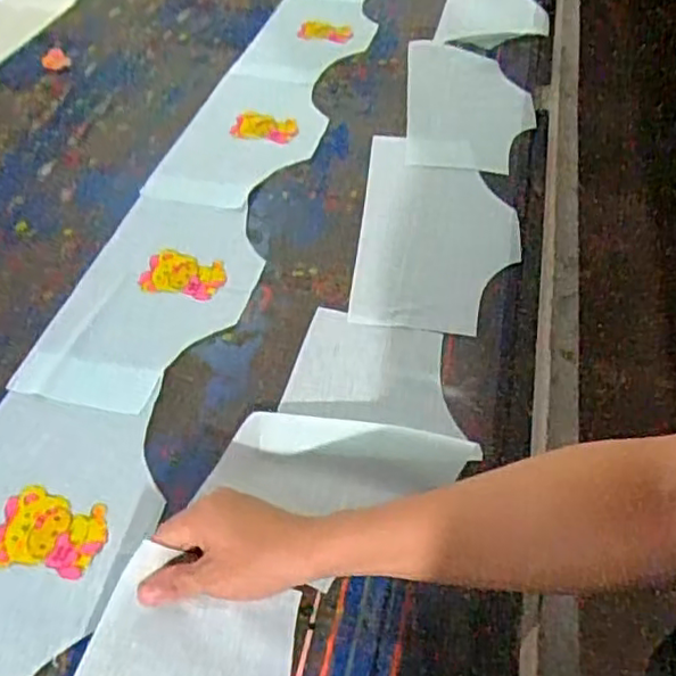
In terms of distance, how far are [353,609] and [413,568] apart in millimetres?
73

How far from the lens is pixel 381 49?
107.8cm

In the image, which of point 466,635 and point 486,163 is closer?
point 466,635

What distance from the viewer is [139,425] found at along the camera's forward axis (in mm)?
618

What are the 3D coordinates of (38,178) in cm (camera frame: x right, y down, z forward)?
(-35.2, -18.7, 84.1)

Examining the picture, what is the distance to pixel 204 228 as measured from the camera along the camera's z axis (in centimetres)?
80.0

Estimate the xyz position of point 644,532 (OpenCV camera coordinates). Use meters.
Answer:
(0.175, 0.111, 0.409)

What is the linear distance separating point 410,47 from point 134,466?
2.566 feet

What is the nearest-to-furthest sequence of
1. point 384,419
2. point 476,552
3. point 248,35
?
point 476,552 → point 384,419 → point 248,35

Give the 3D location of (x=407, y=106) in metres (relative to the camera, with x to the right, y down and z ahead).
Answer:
(0.096, -0.318, 0.986)

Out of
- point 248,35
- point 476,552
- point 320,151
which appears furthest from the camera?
point 248,35

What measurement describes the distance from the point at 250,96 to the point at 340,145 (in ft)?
0.527

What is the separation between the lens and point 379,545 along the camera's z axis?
0.465 meters

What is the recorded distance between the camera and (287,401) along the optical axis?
0.629m

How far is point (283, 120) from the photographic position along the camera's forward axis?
3.087 ft

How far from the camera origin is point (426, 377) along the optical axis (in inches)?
26.18

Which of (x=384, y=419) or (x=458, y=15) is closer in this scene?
(x=384, y=419)

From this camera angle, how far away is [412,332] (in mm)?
703

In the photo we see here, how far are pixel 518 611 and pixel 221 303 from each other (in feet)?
1.294

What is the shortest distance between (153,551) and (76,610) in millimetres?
70

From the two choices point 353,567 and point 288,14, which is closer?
point 353,567

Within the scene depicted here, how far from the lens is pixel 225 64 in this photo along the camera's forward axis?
39.89 inches

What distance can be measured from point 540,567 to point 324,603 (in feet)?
0.532
